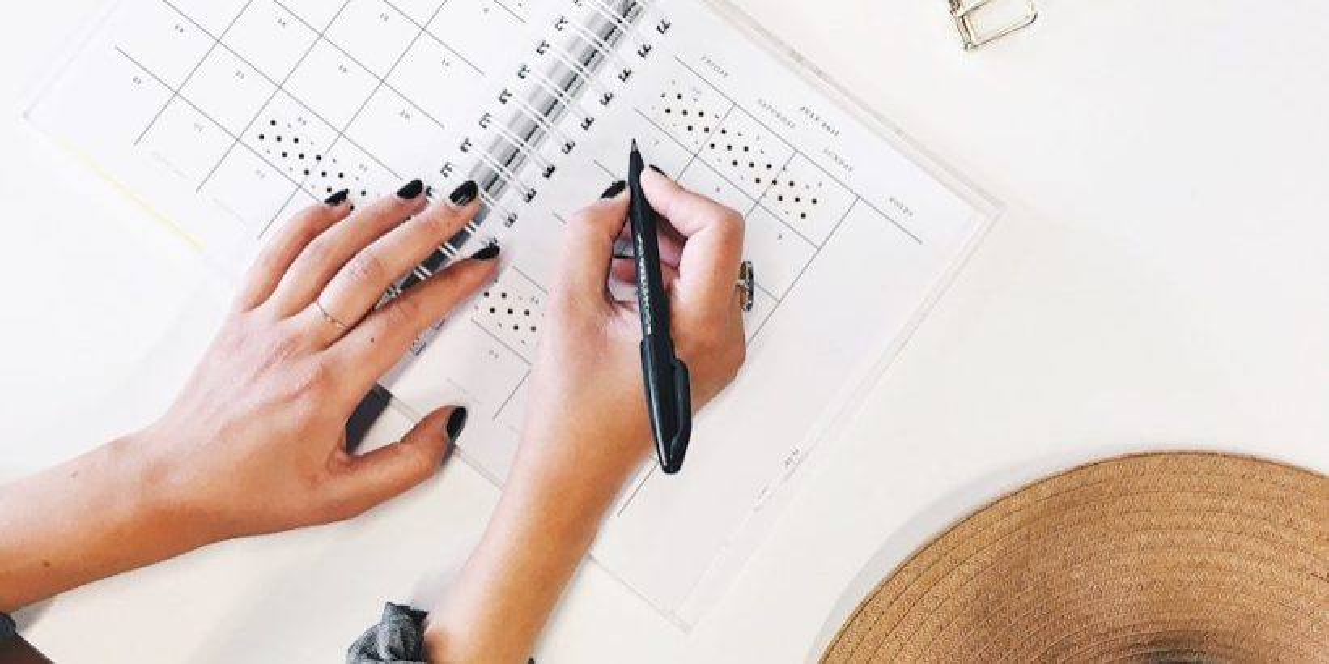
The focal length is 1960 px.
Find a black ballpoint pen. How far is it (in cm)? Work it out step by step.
Position in the image: (658, 336)
Edge pixels: (635, 141), (677, 472)
Apparent size = √((677 - 635)² + (472 - 141)²) = 334 px
Physical size ≈ 13.1 cm
Depth = focal length · physical size / apparent size = 1960 · 13.1 / 334 = 76.9 cm
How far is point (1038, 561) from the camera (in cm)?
81.9
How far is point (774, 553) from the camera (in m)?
0.822
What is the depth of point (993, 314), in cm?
82.5
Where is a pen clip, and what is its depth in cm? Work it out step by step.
Position in the image: (680, 418)
Edge pixels: (674, 473), (682, 360)
Apparent size = √((682 - 674)² + (473 - 360)²) = 113 px
Physical size ≈ 4.5 cm
Depth = focal length · physical size / apparent size = 1960 · 4.5 / 113 = 78.1 cm
